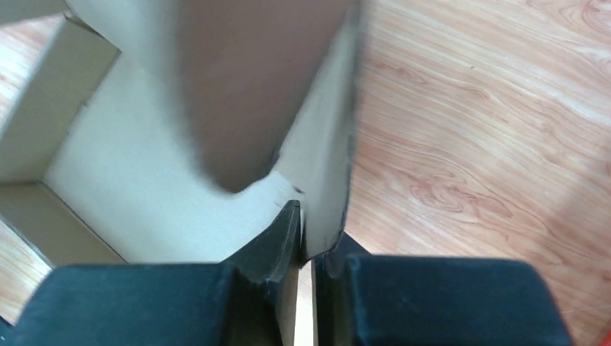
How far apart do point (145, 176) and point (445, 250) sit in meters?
0.297

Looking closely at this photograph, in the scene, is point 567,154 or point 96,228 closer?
point 567,154

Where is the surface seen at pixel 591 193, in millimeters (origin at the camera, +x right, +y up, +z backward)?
(223, -16, -244)

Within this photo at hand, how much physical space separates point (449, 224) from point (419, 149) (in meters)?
0.068

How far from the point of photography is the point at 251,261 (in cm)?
7.9

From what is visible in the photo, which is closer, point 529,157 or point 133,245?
point 529,157

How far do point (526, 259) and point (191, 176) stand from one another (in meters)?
0.307

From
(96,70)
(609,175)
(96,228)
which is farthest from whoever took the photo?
(96,228)

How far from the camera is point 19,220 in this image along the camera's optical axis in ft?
1.011

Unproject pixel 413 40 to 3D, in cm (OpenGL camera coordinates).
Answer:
(9.2, 11.4, -26.7)

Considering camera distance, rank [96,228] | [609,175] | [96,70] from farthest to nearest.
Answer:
[96,228] → [96,70] → [609,175]

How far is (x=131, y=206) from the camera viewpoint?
33.0 cm

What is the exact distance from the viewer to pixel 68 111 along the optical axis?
0.323 meters

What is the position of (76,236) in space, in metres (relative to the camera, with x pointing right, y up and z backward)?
(-0.239, -0.067, -0.327)

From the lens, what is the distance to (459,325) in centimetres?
3.0

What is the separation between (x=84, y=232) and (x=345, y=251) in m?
0.354

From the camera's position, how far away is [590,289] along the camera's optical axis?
0.810ft

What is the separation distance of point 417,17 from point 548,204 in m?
0.187

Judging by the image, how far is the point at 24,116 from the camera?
11.74 inches

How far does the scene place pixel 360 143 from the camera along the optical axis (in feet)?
0.915

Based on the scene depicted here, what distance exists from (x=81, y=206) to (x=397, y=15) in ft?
1.230

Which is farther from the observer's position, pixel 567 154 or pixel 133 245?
pixel 133 245

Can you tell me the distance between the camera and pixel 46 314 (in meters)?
0.032
